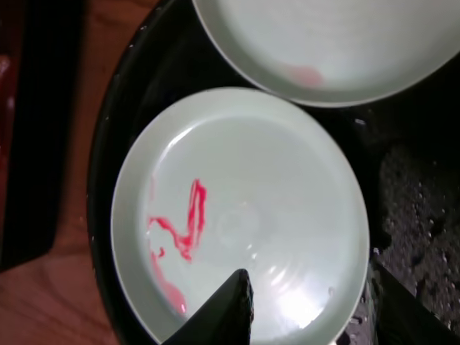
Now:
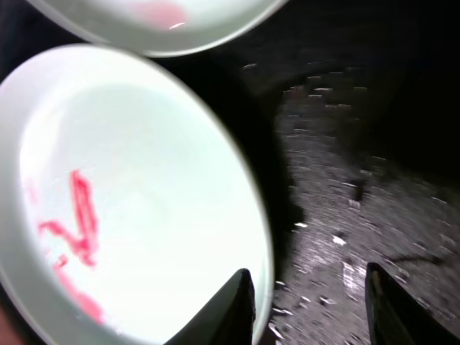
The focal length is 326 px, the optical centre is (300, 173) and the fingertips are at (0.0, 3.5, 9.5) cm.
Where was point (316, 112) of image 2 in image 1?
[412, 163]
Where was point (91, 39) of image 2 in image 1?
[252, 85]
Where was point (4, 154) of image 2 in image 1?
[147, 158]
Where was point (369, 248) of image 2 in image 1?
[440, 273]
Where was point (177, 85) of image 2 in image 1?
[313, 125]
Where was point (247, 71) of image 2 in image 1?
[363, 128]
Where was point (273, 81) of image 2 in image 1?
[382, 138]
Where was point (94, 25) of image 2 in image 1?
[257, 76]
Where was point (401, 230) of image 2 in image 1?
out of view
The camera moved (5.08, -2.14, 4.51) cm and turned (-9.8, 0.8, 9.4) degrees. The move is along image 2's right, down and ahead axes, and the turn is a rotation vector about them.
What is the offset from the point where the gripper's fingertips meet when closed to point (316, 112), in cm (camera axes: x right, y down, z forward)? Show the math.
Match in image 1: (412, 163)
Lens distortion: small
Without the rotation = (412, 163) rotated by (9.8, -0.8, -9.4) degrees = (402, 88)
Parallax in x = 402 - 316 = 86 px
Pixels from centre = 402 - 300 = 102 px
Depth = (focal length * move right - pixels from centre * move ahead) / parallax = (326 * 5.08 - 102 * 4.51) / 86 = (1656.08 - 460.02) / 86 = 1196.06 / 86 = 13.9 cm
Right of the camera = (x - centre x) * depth / focal length = (316 - 300) * 13.9 / 326 = 0.7 cm
Down from the camera = (y - centre y) * depth / focal length = (112 - 173) * 13.9 / 326 = -2.6 cm
From the fingertips = (right, down, depth) - fingertips = (0.7, -2.6, 13.9) - (0.0, 3.5, 9.5) = (0.7, -6.1, 4.4) cm
Between the fingers? no
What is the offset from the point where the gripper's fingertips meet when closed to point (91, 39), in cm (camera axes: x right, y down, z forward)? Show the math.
Match in image 1: (252, 85)
Lens distortion: small
Without the rotation = (252, 85) rotated by (9.8, -0.8, -9.4) degrees = (225, 32)
Parallax in x = 225 - 91 = 134 px
Pixels from centre = 225 - 300 = -75 px
Depth = (focal length * move right - pixels from centre * move ahead) / parallax = (326 * 5.08 - (-75) * 4.51) / 134 = (1656.08 - (-338.25)) / 134 = 1994.33 / 134 = 14.9 cm
Right of the camera: about -9.7 cm
Down from the camera: about -6.2 cm
From the fingertips = (right, down, depth) - fingertips = (-9.7, -6.2, 14.9) - (0.0, 3.5, 9.5) = (-9.7, -9.7, 5.4) cm
Between the fingers? no
